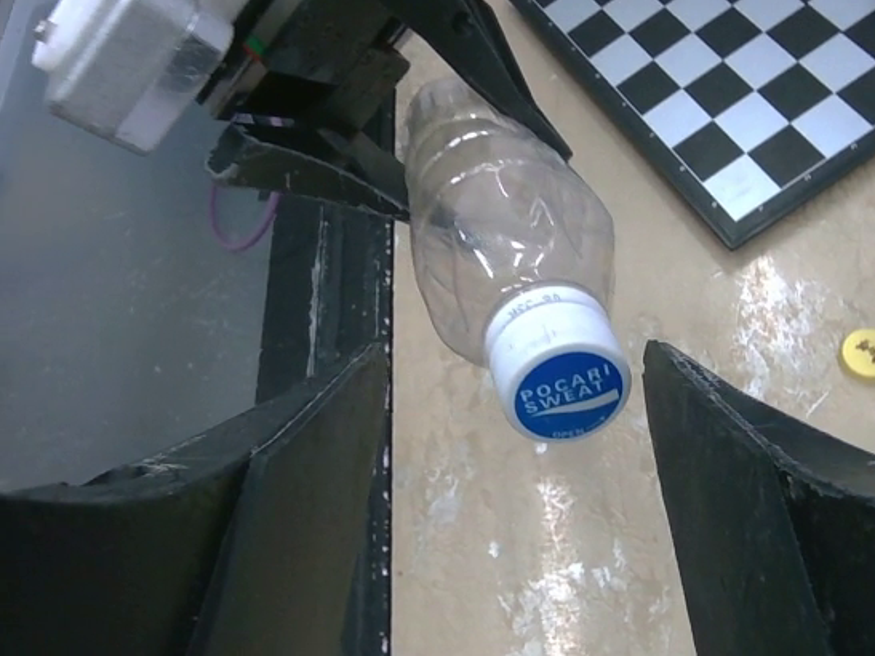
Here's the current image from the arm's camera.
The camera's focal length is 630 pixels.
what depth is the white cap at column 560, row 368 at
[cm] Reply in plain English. From the lens, the white cap at column 560, row 368 is about 13.2 cm away.
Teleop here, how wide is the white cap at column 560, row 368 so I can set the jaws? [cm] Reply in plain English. Width-wise, the white cap at column 560, row 368 comes in at 2.8 cm.
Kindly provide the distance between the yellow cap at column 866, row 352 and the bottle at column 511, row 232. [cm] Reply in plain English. The segment joining the yellow cap at column 866, row 352 and the bottle at column 511, row 232 has a length of 29.2 cm.
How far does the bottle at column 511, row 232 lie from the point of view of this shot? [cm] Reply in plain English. The bottle at column 511, row 232 lies at roughly 16.1 cm from the camera.
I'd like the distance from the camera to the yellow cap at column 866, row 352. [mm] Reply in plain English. The yellow cap at column 866, row 352 lies at roughly 362 mm from the camera.
